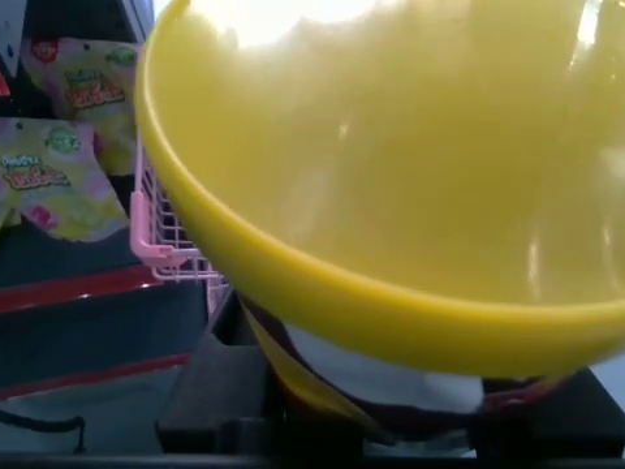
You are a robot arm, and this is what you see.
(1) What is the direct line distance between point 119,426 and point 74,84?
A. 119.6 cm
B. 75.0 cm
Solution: B. 75.0 cm
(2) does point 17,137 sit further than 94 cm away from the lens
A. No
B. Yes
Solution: A. No
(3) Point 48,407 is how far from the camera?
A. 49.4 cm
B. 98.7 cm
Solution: B. 98.7 cm
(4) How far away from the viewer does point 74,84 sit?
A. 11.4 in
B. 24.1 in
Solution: B. 24.1 in
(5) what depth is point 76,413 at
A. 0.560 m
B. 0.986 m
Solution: B. 0.986 m
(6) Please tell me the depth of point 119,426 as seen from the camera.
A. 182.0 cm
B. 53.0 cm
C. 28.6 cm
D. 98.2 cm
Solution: D. 98.2 cm
